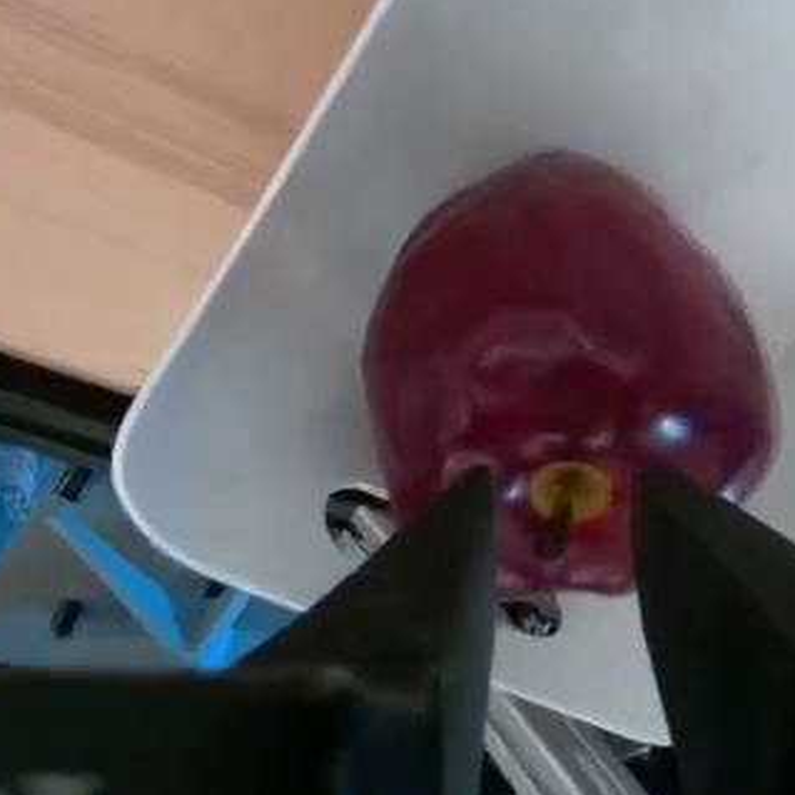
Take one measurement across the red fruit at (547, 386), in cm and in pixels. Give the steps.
Real size ≈ 6.9 cm
Opposite edges: (394, 510), (709, 257)
Size in pixels = √((709 − 394)² + (510 − 257)²) = 404 px
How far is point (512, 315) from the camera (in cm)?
12.5
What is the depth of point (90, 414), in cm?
22.8
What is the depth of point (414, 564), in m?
0.07
